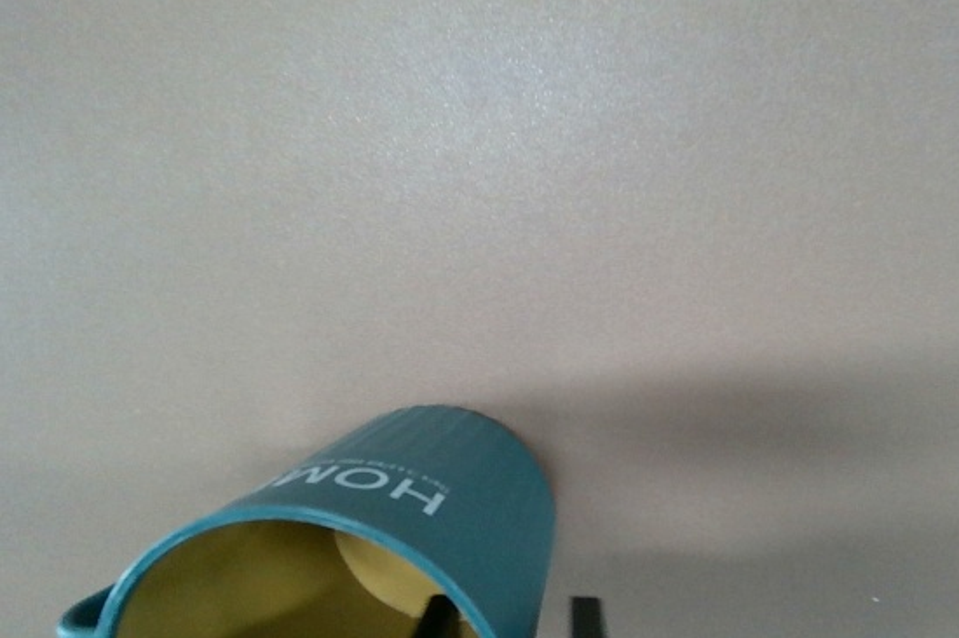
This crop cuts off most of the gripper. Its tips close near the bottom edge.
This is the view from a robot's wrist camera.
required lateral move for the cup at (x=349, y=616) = left
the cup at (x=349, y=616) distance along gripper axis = 4.1 cm
